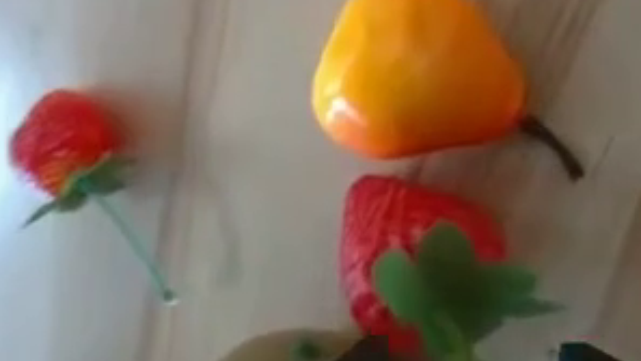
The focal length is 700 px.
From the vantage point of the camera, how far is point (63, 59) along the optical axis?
17.4 centimetres

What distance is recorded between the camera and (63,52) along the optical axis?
0.17m

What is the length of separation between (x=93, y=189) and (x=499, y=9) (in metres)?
0.10

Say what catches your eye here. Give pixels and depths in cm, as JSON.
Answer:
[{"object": "red strawberry", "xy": [411, 251], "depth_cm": 11.4}, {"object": "orange fruit", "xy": [411, 68], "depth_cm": 11.4}]

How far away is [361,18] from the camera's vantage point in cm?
11.8

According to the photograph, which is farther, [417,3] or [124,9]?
[124,9]

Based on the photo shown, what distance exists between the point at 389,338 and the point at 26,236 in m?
0.11

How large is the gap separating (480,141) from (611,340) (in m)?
0.05

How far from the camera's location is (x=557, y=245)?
0.13 metres

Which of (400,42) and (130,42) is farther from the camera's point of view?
(130,42)

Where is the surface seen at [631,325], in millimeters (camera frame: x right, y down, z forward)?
(60, 28, 127)

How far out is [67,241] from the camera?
0.610 ft

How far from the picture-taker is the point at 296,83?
0.15m

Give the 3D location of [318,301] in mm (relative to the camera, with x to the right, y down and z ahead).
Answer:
(0, 27, 157)

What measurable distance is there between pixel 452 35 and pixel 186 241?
8.5cm

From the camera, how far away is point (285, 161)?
0.505ft

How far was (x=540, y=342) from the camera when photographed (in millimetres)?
136
